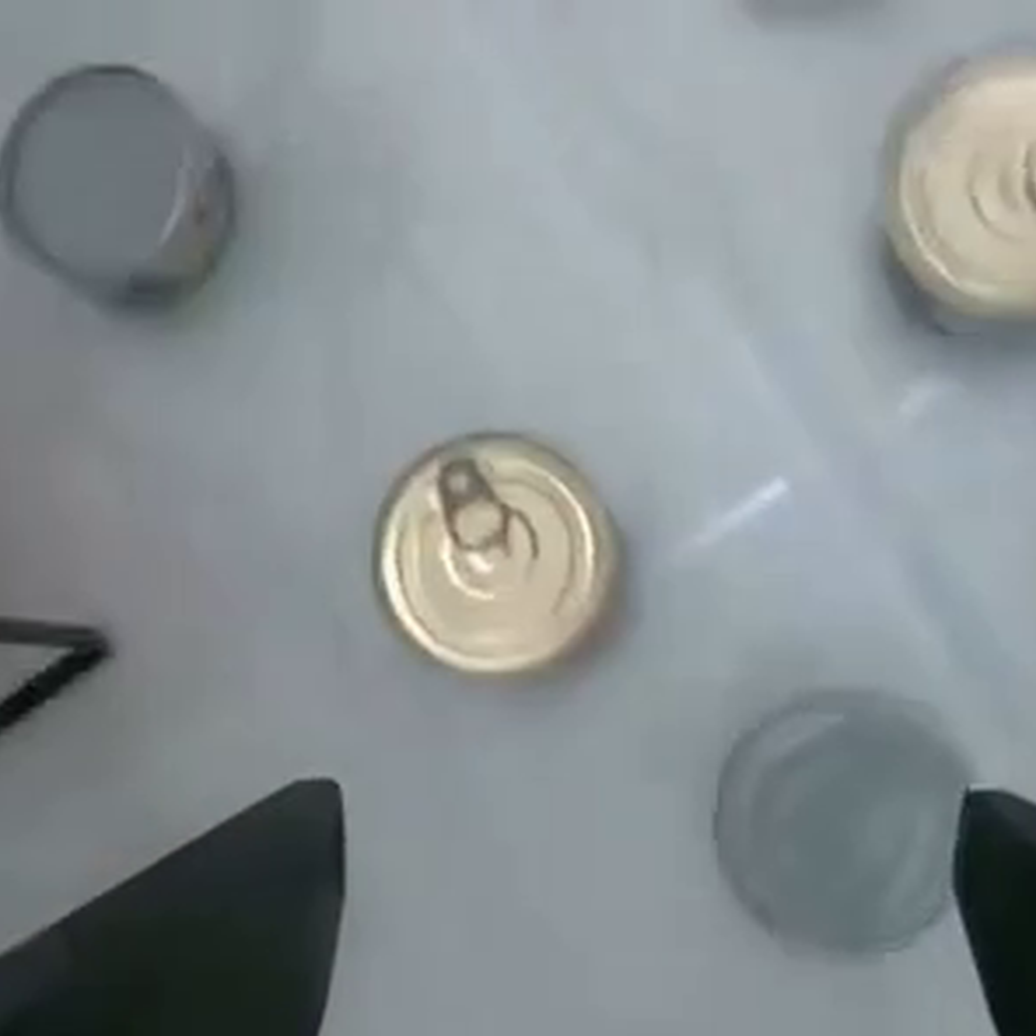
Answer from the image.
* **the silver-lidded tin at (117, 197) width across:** 9.4 cm
